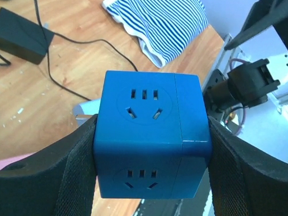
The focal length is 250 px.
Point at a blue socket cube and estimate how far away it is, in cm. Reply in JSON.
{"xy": [150, 116], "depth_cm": 12.8}
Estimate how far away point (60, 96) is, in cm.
35.7
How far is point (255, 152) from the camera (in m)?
0.09
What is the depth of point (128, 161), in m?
0.12
